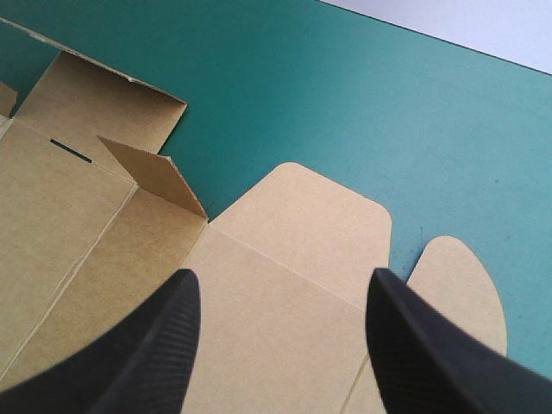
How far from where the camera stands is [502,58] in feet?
1.532

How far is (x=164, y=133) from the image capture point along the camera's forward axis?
0.471 m

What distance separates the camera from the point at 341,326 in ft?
1.249

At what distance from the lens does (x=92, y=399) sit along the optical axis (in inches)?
2.46

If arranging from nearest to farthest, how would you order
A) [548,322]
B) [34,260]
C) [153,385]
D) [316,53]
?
[153,385] < [548,322] < [34,260] < [316,53]

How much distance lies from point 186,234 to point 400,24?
0.339 meters

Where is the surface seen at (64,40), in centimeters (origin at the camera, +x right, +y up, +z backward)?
(-26.2, 18.2, -53.5)

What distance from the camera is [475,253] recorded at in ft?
1.288

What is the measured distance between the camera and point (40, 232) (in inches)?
17.36

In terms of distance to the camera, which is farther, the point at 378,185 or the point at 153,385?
the point at 378,185

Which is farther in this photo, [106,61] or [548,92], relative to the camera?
[106,61]

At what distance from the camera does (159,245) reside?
1.390ft

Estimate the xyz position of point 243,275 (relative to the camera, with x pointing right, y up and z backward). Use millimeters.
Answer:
(-30, -85, -406)

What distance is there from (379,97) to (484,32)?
14.4 centimetres

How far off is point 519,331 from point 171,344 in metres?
0.365

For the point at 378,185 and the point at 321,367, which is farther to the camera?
the point at 378,185

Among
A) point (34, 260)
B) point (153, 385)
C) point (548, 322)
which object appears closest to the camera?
point (153, 385)

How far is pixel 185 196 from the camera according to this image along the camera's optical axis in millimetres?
393

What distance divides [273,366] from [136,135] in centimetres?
28.1

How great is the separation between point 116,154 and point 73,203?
102 mm

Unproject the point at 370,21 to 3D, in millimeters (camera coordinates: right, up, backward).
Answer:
(112, 195, -503)

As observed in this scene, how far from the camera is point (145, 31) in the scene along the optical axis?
52.9 centimetres

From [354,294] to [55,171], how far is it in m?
0.340
